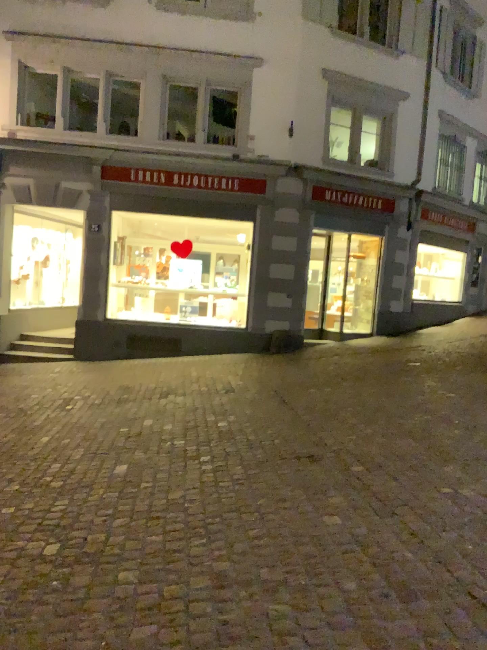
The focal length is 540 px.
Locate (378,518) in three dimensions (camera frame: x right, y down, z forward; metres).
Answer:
(0.74, 1.09, 2.94)

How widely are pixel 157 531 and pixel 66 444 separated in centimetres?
188

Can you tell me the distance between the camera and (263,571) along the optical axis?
8.03 ft

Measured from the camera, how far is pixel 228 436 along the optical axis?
4.66m

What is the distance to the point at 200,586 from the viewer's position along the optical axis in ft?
7.69

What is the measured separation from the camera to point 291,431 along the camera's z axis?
15.6ft

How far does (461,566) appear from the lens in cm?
241

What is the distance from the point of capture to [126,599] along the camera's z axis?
7.47 feet

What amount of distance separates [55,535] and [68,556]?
27 cm

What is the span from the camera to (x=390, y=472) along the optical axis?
3648 millimetres

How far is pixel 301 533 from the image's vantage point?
2812mm

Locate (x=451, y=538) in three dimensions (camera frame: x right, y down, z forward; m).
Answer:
(1.03, 1.09, 2.67)

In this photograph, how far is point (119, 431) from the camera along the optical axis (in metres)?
4.82

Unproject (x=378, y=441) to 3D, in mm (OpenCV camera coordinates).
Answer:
(1094, 1001, 4367)

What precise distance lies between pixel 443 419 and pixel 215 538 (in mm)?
2939
